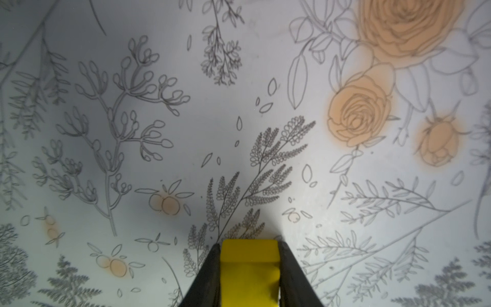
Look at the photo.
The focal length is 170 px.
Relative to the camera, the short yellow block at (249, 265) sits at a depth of 3.2 inches.
